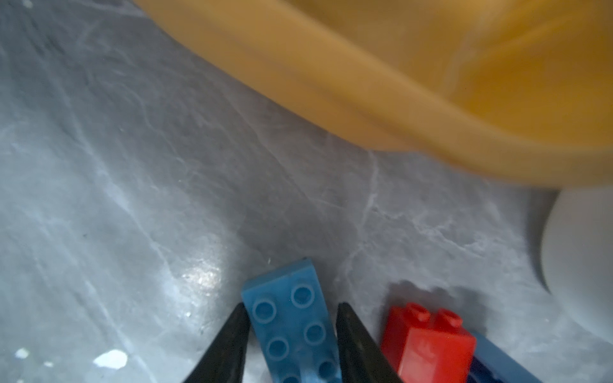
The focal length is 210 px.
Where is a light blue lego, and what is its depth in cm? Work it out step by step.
Location: (284, 302)
Opposite edges: (259, 341), (329, 318)
Apparent size = sqrt((329 - 259)**2 + (341 - 318)**2) = 74 px
Actual size ~ 2.9 cm
Distance = focal length * actual size / apparent size = 210 * 2.9 / 74 = 8.2 cm
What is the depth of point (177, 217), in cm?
9.0
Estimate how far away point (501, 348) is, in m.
0.109
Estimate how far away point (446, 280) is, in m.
0.103
